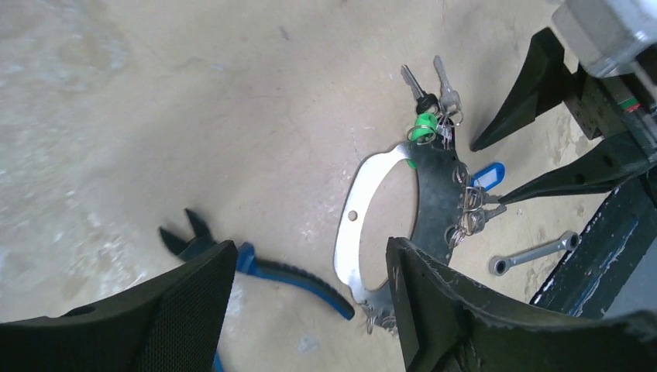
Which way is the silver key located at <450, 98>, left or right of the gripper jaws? Right.
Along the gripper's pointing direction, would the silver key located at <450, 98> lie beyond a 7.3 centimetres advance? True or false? True.
